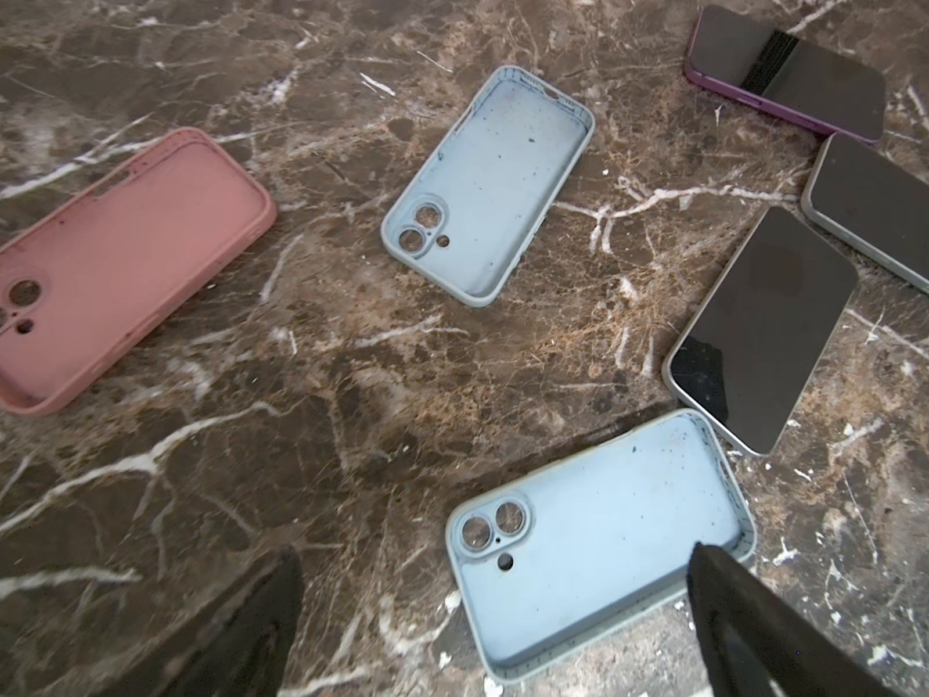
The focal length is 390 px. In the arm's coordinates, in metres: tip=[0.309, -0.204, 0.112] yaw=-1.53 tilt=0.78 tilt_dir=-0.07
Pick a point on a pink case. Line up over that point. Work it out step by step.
Pink case: pixel (101, 270)
Going straight down, the gripper lands at: (469, 527)
Gap right in the image ≈ -0.192 m
Gap up in the image ≈ 0.119 m
Image right, in the arm's axes = (cos(yaw), sin(yaw)) = (cos(-1.53), sin(-1.53)) = (0.041, -0.999)
Image up, in the arm's axes = (-sin(yaw), cos(yaw)) = (0.999, 0.041)
Move = gap right * image right + gap up * image up = -0.192 * (0.041, -0.999) + 0.119 * (0.999, 0.041) = (0.111, 0.197) m
New position = tip + move = (0.309, -0.204) + (0.111, 0.197) = (0.420, -0.007) m
Length of the move = sqrt(0.111^2 + 0.197^2) = 0.226 m
Already lined up (within 0.02 m)? 0.226 >= 0.02, so no
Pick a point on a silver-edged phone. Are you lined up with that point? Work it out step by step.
Silver-edged phone: pixel (909, 226)
Going straight down, the gripper lands at: (469, 527)
Gap right in the image ≈ 0.290 m
Gap up in the image ≈ 0.168 m
Image right, in the arm's axes = (cos(yaw), sin(yaw)) = (cos(-1.53), sin(-1.53)) = (0.041, -0.999)
Image up, in the arm's axes = (-sin(yaw), cos(yaw)) = (0.999, 0.041)
Move = gap right * image right + gap up * image up = 0.290 * (0.041, -0.999) + 0.168 * (0.999, 0.041) = (0.180, -0.283) m
New position = tip + move = (0.309, -0.204) + (0.180, -0.283) = (0.489, -0.487) m
Length of the move = sqrt(0.180^2 + (-0.283)^2) = 0.335 m
Lined up (within 0.02 m)? 0.335 >= 0.02, so no
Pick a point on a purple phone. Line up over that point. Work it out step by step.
Purple phone: pixel (785, 72)
Going straight down, the gripper lands at: (469, 527)
Gap right in the image ≈ 0.225 m
Gap up in the image ≈ 0.281 m
Image right, in the arm's axes = (cos(yaw), sin(yaw)) = (cos(-1.53), sin(-1.53)) = (0.041, -0.999)
Image up, in the arm's axes = (-sin(yaw), cos(yaw)) = (0.999, 0.041)
Move = gap right * image right + gap up * image up = 0.225 * (0.041, -0.999) + 0.281 * (0.999, 0.041) = (0.290, -0.213) m
New position = tip + move = (0.309, -0.204) + (0.290, -0.213) = (0.599, -0.417) m
Length of the move = sqrt(0.290^2 + (-0.213)^2) = 0.360 m
Already lined up (within 0.02 m)? 0.360 >= 0.02, so no
